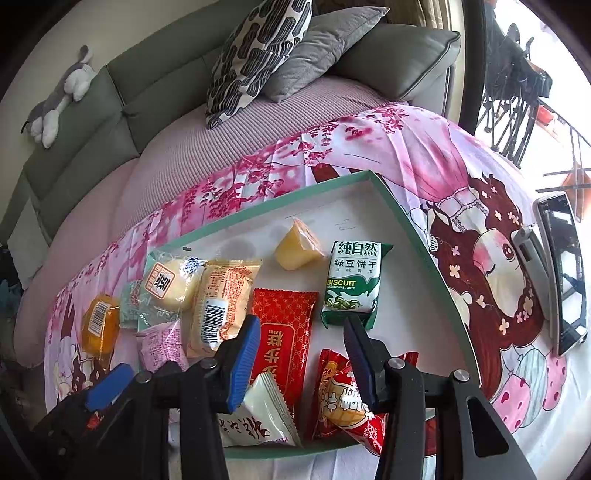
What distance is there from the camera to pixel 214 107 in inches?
16.20

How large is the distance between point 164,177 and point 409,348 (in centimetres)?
50.5

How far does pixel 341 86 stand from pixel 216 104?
0.294m

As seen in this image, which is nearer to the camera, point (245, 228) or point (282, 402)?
point (282, 402)

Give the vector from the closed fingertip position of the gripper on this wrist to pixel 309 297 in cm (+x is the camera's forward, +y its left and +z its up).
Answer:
(6.5, -0.7, 0.4)

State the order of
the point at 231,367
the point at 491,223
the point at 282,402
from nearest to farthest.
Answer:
the point at 231,367 < the point at 282,402 < the point at 491,223

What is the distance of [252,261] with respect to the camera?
0.669 ft

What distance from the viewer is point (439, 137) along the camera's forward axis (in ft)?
0.878

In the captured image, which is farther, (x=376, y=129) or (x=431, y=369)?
(x=376, y=129)

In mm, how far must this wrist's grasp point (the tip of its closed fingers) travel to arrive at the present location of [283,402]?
65

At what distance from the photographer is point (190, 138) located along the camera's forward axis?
435 mm

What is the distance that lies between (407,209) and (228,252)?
205 millimetres

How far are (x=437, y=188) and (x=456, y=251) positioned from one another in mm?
88

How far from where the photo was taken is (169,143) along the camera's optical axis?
1.587ft

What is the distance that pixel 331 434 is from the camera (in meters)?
0.121

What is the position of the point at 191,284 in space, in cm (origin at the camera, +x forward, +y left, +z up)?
(21.1, 11.0, -2.5)

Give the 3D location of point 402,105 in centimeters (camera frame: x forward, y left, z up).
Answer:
(35.3, -21.3, 32.0)

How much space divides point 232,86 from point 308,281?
1.490 feet

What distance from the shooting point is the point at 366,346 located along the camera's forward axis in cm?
8.6

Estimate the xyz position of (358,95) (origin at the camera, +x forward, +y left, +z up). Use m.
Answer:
(0.392, -0.128, 0.364)

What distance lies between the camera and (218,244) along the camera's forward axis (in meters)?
0.256

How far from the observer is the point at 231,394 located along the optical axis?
65 mm

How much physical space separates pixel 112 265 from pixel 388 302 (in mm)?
439

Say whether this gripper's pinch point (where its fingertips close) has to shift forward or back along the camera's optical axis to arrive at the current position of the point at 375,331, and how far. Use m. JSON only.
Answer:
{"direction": "forward", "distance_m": 0.042}

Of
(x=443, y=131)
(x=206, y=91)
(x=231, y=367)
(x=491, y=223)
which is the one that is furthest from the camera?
(x=206, y=91)

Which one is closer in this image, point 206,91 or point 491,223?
point 491,223

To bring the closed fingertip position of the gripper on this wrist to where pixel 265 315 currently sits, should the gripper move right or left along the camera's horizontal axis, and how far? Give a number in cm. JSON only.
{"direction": "left", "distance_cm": 3.1}
